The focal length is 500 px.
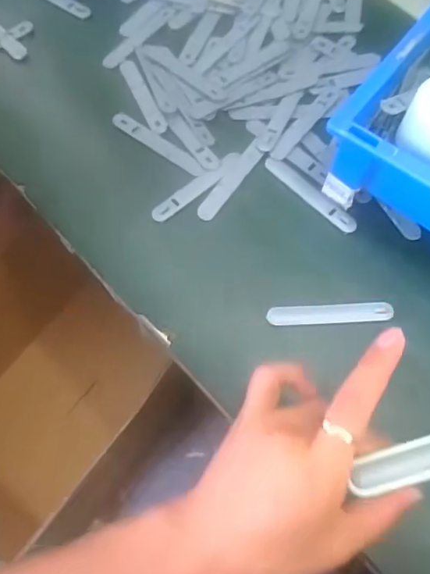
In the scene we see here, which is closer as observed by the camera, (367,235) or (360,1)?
(367,235)

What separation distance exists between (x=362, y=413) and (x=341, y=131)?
18.7cm

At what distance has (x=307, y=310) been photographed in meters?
0.383

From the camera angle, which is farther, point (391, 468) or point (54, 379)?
point (54, 379)

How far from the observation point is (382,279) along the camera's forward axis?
0.395m

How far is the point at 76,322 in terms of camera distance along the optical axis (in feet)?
2.540

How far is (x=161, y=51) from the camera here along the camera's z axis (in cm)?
46.5

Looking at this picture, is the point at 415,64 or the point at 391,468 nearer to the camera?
the point at 391,468

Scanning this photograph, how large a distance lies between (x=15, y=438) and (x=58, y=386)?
0.307 feet

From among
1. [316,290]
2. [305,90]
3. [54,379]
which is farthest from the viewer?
[54,379]

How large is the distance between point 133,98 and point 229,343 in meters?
0.239

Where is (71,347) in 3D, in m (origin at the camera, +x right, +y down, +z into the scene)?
(-0.221, 0.094, 0.772)

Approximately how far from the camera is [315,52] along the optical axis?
1.524 ft

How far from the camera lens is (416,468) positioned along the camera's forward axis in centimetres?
31.1

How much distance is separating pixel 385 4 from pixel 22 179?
15.37 inches

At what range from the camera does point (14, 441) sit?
73.4 cm

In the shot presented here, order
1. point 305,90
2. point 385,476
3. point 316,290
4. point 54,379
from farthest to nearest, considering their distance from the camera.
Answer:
point 54,379, point 305,90, point 316,290, point 385,476

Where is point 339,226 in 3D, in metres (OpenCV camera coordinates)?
(0.101, -0.049, 0.409)

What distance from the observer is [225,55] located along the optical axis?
18.15 inches

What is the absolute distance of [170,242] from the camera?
15.87 inches

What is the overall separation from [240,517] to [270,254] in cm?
19.8

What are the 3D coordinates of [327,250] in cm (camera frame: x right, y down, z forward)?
(8.9, -2.9, 40.2)

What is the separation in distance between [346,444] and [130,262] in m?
0.212
